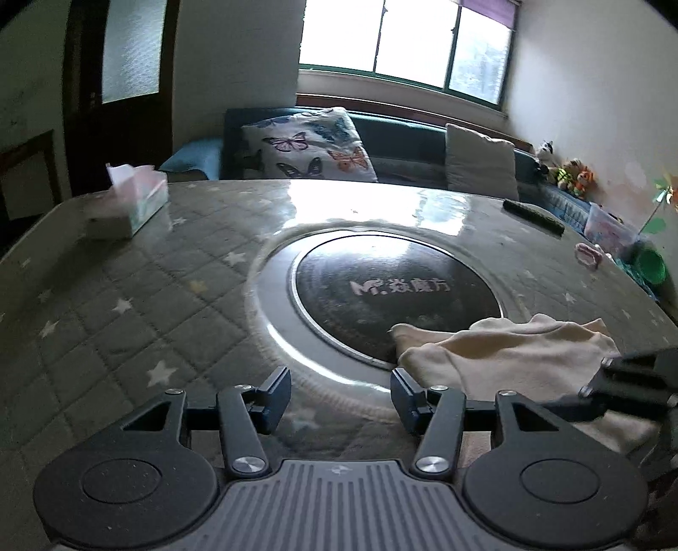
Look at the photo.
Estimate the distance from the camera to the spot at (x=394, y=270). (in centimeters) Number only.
36.3
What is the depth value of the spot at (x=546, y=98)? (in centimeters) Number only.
191.6
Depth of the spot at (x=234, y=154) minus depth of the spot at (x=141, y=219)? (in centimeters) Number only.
116.1
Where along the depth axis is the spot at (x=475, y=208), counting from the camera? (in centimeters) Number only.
59.9
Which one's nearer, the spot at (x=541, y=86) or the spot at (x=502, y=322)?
spot at (x=502, y=322)
